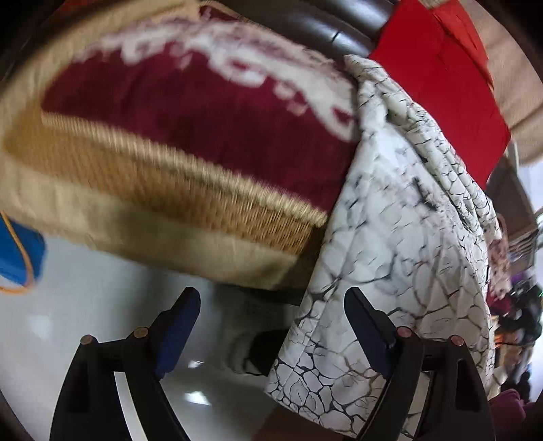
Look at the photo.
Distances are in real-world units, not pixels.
The straight-line distance between point (385, 230) and point (151, 344) is 16.2 cm.
The distance between the camera and point (259, 250) comes out to 15.7 cm.
From the look of it, point (374, 365) is 6.6 cm from the camera.
The distance between the lens and point (385, 230) is 14.2 cm.
A straight line from point (380, 145) to point (296, 120) would be 8.2 cm long.
In this image, the depth of point (380, 145) is roughly 16.1 cm.
Looking at point (188, 238) and point (151, 344), what sits nearer the lens is point (151, 344).
